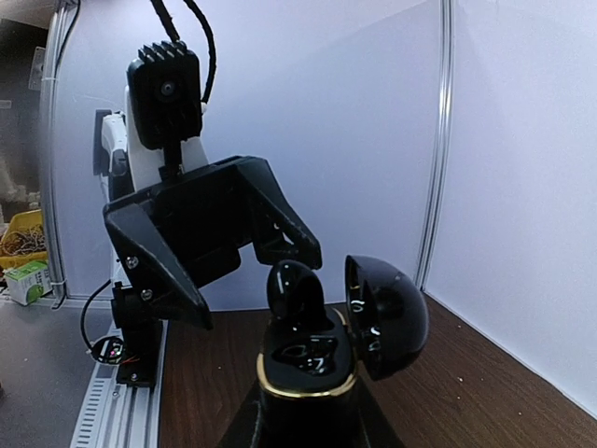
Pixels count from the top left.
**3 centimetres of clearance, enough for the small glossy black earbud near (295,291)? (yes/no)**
yes

